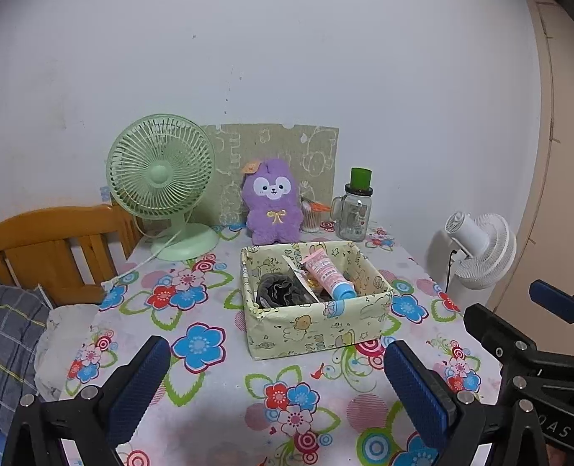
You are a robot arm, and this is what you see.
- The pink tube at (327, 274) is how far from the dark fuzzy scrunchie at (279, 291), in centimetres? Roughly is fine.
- 7 centimetres
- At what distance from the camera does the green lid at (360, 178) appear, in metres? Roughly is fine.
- 0.61 metres
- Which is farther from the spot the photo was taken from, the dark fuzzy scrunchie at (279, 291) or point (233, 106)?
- point (233, 106)
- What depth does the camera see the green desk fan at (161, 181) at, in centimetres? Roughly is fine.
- 43 centimetres
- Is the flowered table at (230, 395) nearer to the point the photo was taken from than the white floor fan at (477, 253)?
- yes
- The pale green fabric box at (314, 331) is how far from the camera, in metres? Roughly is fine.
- 0.31 metres
